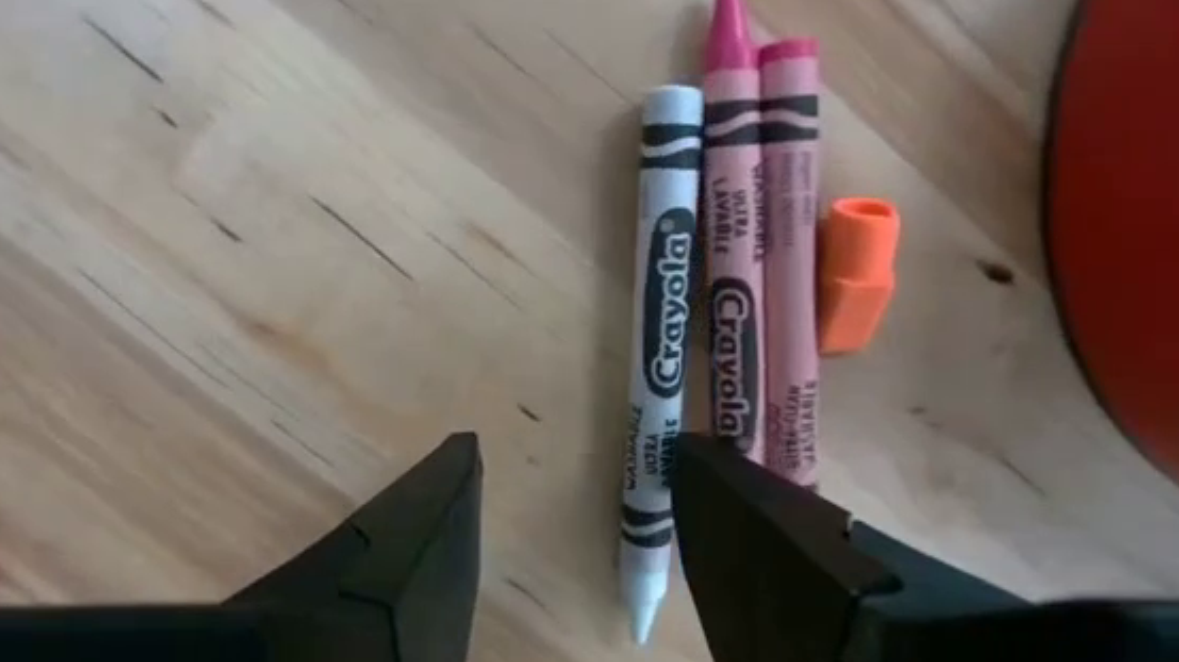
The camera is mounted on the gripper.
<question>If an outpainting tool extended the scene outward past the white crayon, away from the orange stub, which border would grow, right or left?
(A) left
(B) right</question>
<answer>(A) left</answer>
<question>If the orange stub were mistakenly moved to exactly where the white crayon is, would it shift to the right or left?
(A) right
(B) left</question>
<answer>(B) left</answer>
